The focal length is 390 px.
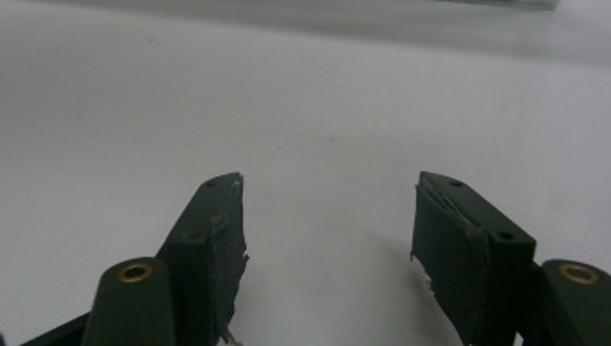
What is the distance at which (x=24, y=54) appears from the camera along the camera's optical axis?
22.9cm

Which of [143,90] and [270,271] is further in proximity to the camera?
[143,90]

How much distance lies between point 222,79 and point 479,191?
0.124 metres

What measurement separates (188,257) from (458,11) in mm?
183

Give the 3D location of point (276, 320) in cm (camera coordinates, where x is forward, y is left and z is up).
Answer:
(11.4, 0.9, -4.4)

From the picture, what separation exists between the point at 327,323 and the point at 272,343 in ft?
0.055

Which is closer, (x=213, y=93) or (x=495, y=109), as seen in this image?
(x=495, y=109)

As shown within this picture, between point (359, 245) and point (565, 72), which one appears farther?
point (565, 72)

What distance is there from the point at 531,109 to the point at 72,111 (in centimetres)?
20.4

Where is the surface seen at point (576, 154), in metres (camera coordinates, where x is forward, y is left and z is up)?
(0.135, -0.093, 0.006)

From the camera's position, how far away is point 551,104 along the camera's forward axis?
149 mm

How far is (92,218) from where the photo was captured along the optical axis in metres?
0.146

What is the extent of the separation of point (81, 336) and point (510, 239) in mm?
74

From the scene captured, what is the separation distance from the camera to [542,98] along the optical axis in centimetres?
15.2

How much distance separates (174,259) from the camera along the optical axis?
6.9cm

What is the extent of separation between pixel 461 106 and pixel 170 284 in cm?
13.2

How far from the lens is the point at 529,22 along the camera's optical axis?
0.180 meters

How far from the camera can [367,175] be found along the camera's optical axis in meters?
0.141

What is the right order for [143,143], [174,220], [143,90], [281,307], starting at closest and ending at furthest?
[281,307], [174,220], [143,143], [143,90]

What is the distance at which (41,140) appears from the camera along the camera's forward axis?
178mm

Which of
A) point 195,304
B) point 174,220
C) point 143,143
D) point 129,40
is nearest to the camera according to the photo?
point 195,304

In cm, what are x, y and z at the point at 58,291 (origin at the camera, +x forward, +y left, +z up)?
(12.9, 8.4, -4.0)

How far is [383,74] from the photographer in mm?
173
